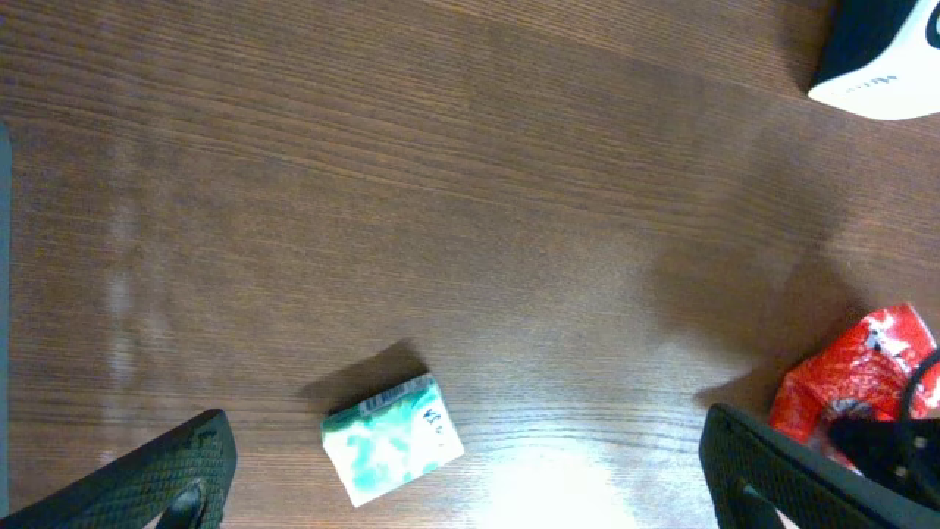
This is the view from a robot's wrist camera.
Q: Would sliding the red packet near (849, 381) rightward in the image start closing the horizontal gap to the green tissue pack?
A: No.
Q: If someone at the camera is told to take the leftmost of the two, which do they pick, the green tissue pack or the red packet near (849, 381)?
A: The green tissue pack.
